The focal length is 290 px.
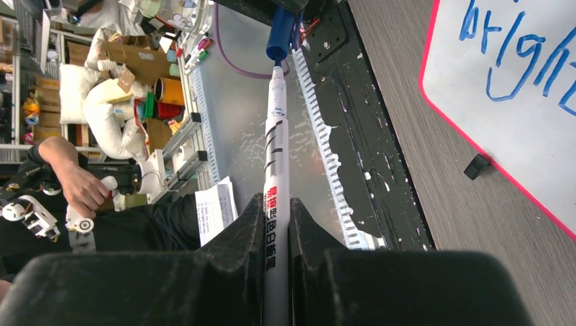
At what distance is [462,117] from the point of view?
0.301 m

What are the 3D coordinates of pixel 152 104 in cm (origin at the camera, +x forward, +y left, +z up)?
(275.3, 124.0, 58.0)

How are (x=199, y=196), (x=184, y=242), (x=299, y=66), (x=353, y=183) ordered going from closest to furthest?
1. (x=353, y=183)
2. (x=299, y=66)
3. (x=199, y=196)
4. (x=184, y=242)

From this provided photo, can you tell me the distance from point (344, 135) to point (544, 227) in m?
0.258

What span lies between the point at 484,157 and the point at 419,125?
0.299ft

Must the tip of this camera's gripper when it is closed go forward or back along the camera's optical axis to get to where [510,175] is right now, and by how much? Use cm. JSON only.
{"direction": "forward", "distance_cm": 12.9}

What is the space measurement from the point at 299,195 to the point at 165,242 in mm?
691

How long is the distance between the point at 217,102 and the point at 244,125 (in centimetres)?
14.8

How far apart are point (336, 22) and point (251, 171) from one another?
33.7cm

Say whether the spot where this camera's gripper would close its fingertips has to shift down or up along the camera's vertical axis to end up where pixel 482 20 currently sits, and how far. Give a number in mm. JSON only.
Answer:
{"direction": "up", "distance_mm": 131}

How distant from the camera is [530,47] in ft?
0.656

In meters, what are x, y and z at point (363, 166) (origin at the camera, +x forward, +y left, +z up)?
(0.433, -0.116, 0.000)

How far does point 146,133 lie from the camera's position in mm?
2708

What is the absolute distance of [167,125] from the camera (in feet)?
9.216

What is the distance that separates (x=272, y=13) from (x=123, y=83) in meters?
2.931

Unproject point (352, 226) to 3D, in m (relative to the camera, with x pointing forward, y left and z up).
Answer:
(0.446, -0.104, -0.091)

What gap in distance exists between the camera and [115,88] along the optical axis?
2.681 meters

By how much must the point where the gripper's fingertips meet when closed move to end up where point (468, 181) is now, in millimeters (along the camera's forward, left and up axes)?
(180, -211, 1)

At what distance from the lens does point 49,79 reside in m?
3.196

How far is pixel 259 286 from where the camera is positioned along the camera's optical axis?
0.092 metres

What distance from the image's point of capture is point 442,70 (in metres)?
0.294

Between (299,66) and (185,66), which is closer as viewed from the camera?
(299,66)

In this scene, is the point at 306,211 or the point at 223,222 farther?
the point at 223,222

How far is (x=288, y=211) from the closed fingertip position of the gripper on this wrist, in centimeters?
4.0

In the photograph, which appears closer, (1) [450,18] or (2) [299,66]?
(1) [450,18]

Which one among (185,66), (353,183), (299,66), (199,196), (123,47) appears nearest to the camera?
(353,183)

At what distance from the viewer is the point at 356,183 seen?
44.0cm
